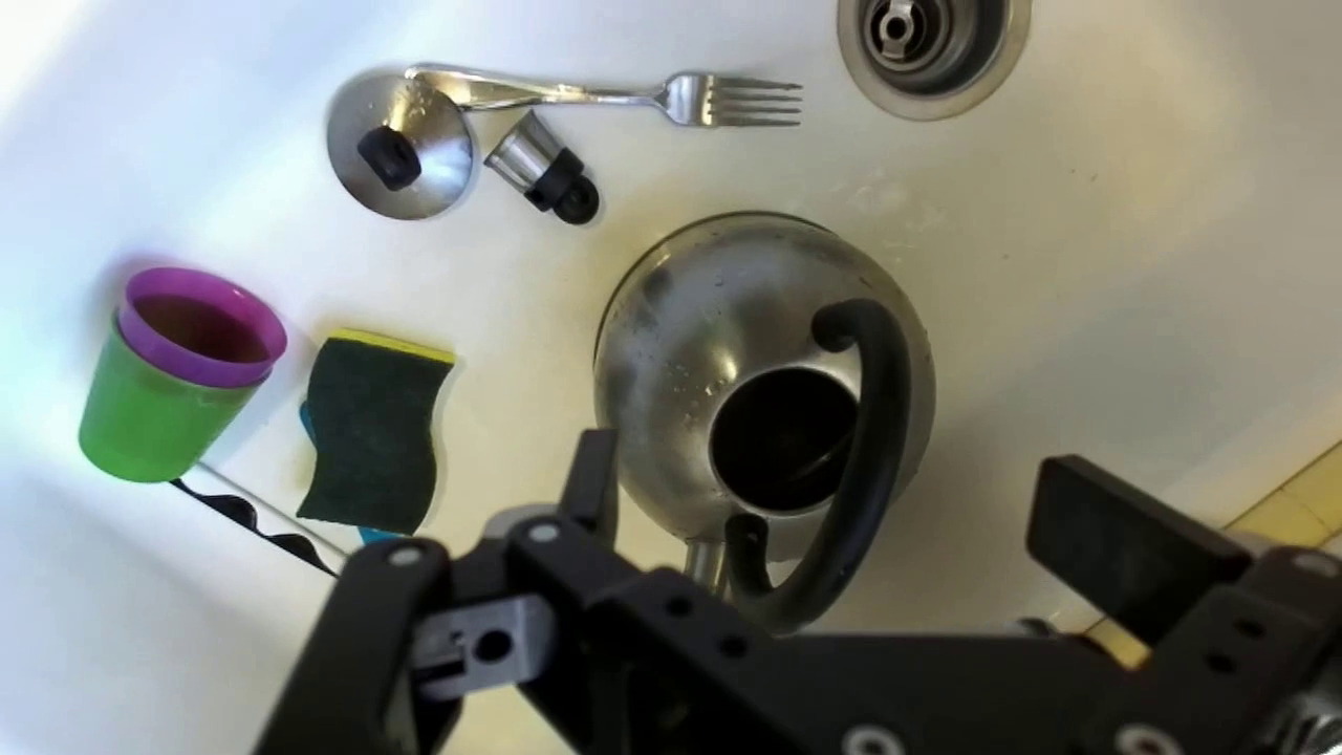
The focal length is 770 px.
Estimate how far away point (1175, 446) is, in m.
0.494
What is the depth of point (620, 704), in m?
0.099
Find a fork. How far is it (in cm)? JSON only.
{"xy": [683, 100], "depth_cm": 42.2}
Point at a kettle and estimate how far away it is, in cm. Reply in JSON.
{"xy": [666, 357], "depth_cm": 36.7}
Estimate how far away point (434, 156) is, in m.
0.419
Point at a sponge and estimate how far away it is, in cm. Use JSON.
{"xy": [373, 430], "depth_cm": 44.9}
